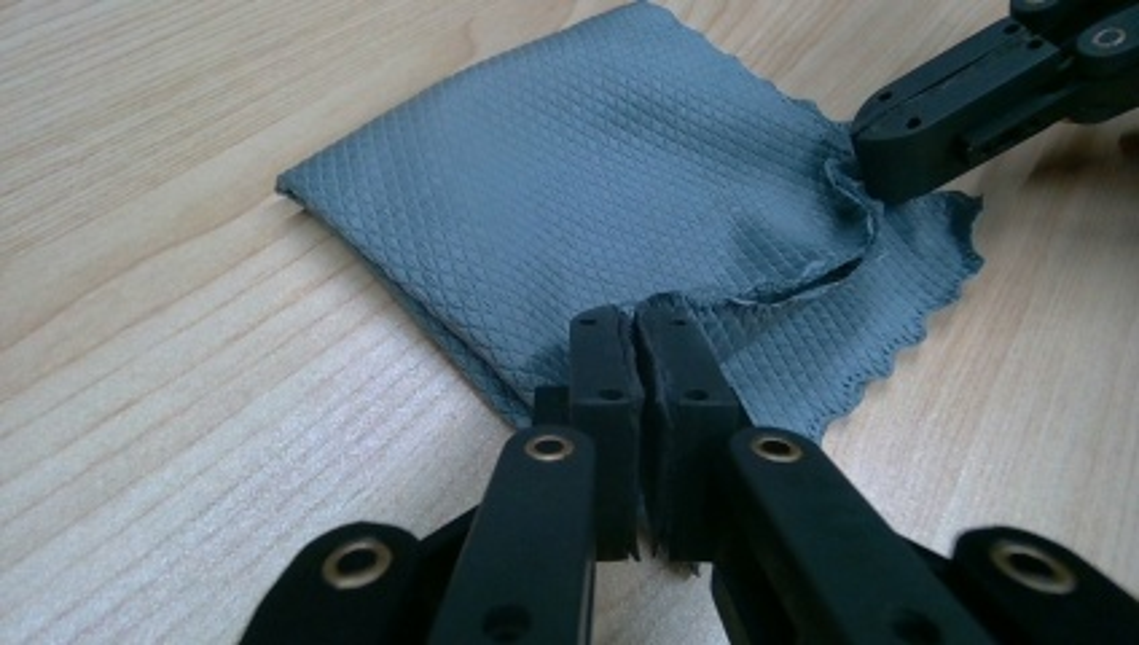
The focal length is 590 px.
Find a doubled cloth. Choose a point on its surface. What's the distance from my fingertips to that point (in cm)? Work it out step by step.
Where the fingertips would meet: pixel (619, 361), depth ≈ 11.4 cm
Doubled cloth: pixel (603, 173), depth ≈ 13.8 cm
Ahead = object depth - fingertip depth = 13.8 - 11.4 = 2.4 cm
Right of the fingertips ≈ -0.2 cm
Down from the fingertips ≈ -4.3 cm
Straight-line distance = √(ahead² + right² + down²) = √(2.4² + (-0.2)² + (-4.3)²) = 4.9 cm
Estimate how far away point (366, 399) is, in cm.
11.4
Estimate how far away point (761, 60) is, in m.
0.190
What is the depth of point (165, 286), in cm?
12.1
